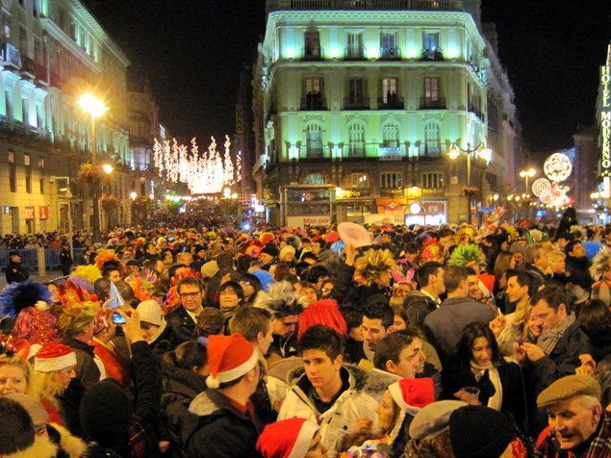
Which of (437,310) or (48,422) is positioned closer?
(48,422)

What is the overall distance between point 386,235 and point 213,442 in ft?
46.3

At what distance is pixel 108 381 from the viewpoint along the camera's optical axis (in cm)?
391

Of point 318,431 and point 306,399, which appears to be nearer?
point 318,431

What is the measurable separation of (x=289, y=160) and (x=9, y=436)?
1885 inches

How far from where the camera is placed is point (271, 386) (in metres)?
4.42

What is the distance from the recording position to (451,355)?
516cm

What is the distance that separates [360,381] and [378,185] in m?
47.5

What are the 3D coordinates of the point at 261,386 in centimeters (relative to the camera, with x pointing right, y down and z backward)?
(-27, 98, -423)

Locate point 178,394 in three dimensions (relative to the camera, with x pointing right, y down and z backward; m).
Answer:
(-0.78, 1.02, -4.19)

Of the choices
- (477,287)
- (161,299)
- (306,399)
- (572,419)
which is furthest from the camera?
(161,299)

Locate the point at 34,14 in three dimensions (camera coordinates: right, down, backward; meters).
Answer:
(-15.75, -12.44, -40.10)

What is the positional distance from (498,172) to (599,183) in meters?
10.7

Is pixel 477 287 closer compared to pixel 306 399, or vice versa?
pixel 306 399

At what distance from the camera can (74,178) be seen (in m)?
46.2

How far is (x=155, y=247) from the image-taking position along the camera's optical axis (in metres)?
16.2

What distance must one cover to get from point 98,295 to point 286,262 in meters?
3.34

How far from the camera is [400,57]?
5043 cm

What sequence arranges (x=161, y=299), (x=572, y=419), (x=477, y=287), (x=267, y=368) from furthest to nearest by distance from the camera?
1. (x=161, y=299)
2. (x=477, y=287)
3. (x=267, y=368)
4. (x=572, y=419)

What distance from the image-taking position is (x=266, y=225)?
4117 cm

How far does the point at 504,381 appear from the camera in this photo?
14.6 ft

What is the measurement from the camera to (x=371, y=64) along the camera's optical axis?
50.1 metres

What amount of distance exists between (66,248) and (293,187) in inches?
458
